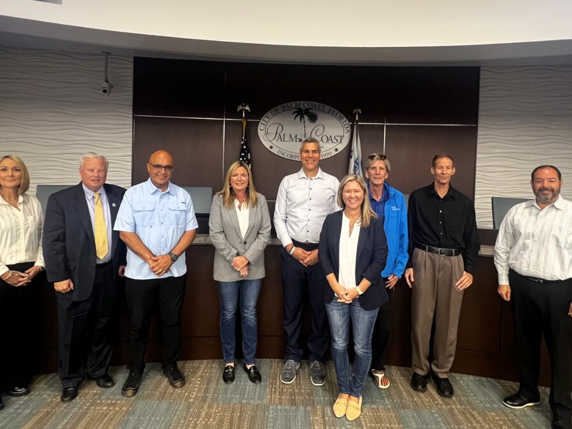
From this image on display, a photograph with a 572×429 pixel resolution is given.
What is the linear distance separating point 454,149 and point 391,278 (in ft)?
10.2

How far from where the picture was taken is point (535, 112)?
16.8 feet

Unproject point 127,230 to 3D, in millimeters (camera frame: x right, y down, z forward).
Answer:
(-1043, 105, 2576)

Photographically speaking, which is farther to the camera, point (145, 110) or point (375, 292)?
point (145, 110)

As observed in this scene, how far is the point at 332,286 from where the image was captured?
7.95 ft

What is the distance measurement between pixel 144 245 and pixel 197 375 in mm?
1121

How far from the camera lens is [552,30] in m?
3.23

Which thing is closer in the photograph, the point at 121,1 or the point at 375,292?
the point at 375,292

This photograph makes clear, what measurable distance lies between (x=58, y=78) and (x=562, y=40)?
5336 mm

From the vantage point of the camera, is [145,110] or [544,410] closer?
[544,410]

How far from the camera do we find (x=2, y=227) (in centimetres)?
238

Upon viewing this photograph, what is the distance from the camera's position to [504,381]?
10.1 feet

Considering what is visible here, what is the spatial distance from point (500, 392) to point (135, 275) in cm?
273

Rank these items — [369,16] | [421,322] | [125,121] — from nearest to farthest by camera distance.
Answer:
[421,322], [369,16], [125,121]

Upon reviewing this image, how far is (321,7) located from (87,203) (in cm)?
254

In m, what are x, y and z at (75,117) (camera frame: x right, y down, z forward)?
(-2.68, -1.23, 4.96)

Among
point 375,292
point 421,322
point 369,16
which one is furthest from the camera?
point 369,16

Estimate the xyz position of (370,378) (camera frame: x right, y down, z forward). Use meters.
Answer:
(0.65, 1.25, 3.03)

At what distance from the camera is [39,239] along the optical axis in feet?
8.39

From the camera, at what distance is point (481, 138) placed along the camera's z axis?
17.0 ft

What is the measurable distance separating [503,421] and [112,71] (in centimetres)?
530

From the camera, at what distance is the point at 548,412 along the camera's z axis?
2662 millimetres

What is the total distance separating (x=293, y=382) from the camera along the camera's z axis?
292 cm
